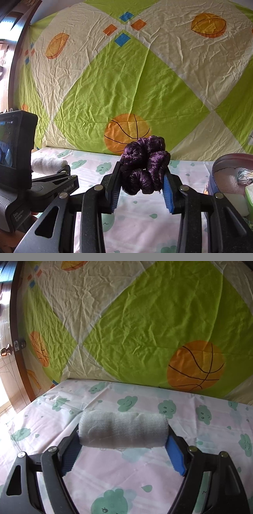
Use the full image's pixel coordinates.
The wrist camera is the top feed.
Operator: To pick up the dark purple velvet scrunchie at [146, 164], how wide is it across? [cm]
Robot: 4.5 cm
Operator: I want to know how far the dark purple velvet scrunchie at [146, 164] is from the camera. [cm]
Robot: 10.8 cm
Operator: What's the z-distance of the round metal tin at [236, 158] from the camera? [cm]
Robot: 25.6 cm
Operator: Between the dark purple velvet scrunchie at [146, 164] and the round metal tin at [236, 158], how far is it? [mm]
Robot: 311 mm
